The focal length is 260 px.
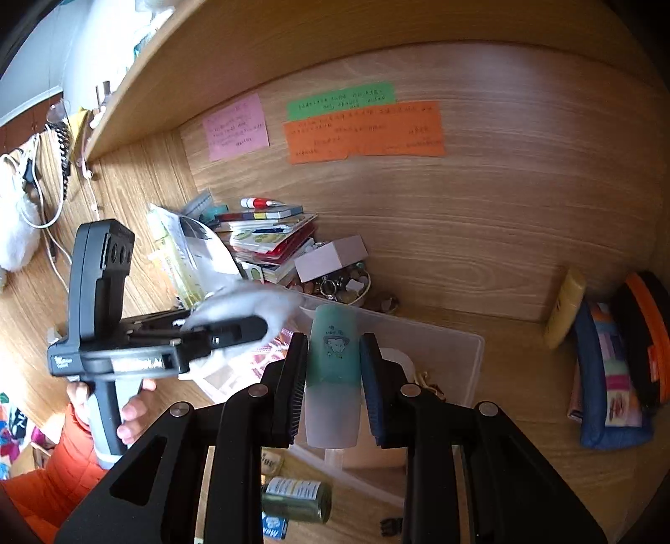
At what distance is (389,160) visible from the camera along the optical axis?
10.90 inches

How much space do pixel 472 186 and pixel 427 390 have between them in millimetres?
251

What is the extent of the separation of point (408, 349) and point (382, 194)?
18.7 centimetres

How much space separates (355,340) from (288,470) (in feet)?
0.623

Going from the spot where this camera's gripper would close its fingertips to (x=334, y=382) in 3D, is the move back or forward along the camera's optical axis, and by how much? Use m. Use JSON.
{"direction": "back", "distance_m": 0.029}

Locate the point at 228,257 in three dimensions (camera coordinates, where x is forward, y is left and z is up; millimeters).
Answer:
(309, 130, 26)

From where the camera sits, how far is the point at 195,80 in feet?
0.562

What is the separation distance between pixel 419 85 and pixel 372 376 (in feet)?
0.908

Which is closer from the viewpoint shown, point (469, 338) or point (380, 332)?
point (469, 338)

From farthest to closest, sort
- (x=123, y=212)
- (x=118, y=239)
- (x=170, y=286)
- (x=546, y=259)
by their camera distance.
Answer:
(x=170, y=286)
(x=123, y=212)
(x=546, y=259)
(x=118, y=239)

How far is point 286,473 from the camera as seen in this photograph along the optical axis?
0.654 ft

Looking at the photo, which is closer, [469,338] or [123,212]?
[469,338]

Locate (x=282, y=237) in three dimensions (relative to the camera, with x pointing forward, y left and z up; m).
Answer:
(0.316, 0.061, 0.051)

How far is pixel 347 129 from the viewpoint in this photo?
277mm

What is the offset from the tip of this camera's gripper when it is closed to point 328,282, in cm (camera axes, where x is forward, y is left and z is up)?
(20.8, 0.5, 3.2)

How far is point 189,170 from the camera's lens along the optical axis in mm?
447

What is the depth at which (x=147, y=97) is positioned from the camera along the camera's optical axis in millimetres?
155

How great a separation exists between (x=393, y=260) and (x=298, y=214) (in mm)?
151

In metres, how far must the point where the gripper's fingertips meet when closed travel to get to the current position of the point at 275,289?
0.071

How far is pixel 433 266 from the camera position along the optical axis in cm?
32.6

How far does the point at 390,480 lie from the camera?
17.5cm

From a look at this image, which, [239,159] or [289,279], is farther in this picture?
[239,159]

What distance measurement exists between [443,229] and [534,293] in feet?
0.508

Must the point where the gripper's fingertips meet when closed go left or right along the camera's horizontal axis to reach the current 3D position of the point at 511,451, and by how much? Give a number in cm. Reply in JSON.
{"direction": "right", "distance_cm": 4.8}

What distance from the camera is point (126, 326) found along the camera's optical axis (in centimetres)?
14.6

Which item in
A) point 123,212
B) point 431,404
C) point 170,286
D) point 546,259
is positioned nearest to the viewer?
point 431,404

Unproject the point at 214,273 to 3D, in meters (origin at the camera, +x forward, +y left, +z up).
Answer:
(0.365, 0.178, 0.008)
